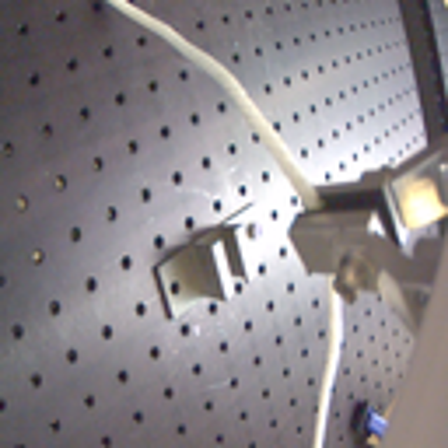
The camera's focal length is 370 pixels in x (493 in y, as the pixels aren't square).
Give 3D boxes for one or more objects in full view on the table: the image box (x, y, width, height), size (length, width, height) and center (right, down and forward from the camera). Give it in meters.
metal bracket: [154, 206, 108, 112], [0.083, 0.037, 0.029], [0.000, 0.021, 0.244] m

